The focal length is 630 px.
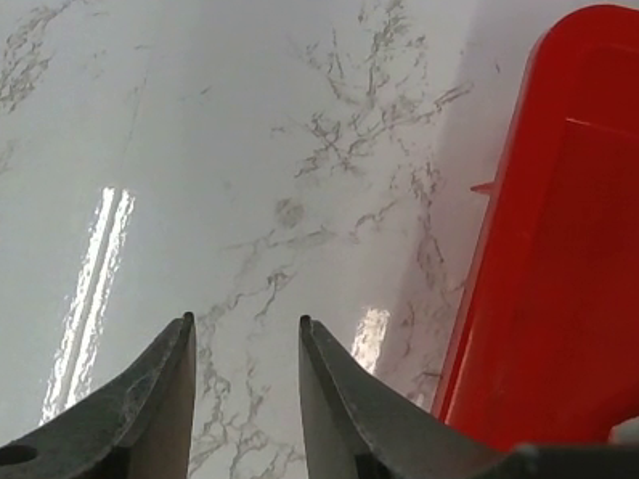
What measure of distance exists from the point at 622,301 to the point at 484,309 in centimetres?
10.9

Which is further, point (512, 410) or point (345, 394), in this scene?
point (512, 410)

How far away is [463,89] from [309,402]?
20.2 centimetres

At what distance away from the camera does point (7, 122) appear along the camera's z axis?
0.28 metres

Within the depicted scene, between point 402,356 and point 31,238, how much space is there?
0.18 meters

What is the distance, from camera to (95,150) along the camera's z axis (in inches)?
11.13

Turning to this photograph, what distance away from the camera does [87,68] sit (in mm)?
282

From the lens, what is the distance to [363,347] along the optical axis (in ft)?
0.94

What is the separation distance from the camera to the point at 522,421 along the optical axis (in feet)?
0.93

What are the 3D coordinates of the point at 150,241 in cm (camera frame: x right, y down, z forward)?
(-7.8, 0.1, 28.4)

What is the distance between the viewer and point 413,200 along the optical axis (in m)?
0.29

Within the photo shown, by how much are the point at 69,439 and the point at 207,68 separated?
0.23 m

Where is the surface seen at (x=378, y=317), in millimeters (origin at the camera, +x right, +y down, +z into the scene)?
(26, 35, 287)

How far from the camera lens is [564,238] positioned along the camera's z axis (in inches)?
11.16

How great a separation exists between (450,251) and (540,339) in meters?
0.05

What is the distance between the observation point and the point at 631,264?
284 millimetres

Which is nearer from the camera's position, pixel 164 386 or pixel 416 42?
pixel 164 386

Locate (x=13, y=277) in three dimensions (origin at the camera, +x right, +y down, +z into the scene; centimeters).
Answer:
(-14.5, 1.8, 28.3)

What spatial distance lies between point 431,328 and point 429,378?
22 mm

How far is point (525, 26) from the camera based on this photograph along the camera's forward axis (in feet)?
0.94
